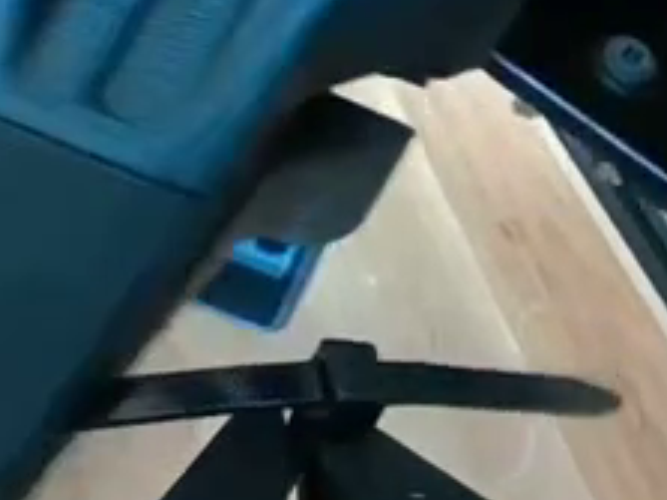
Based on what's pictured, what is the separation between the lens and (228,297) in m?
0.193

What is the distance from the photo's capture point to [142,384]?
8.7cm

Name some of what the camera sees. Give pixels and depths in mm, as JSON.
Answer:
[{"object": "ziptie", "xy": [216, 396], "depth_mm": 92}]

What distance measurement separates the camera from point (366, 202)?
5.53 inches

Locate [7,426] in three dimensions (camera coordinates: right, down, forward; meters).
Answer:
(-0.028, 0.015, 0.079)

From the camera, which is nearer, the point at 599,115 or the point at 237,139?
the point at 237,139

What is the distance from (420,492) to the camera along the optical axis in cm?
8.1

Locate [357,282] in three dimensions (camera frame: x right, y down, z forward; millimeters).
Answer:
(5, 8, 244)

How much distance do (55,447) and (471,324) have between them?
176mm

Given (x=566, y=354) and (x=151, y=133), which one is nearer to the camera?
(x=151, y=133)

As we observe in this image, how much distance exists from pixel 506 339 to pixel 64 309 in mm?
180

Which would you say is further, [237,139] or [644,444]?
[644,444]

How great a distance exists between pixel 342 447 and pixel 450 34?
48 mm

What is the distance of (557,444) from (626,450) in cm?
1.8

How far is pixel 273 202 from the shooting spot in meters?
0.118

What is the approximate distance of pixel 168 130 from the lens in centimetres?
8.6

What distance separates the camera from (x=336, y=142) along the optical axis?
0.400 ft

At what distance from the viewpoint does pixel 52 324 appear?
0.265ft
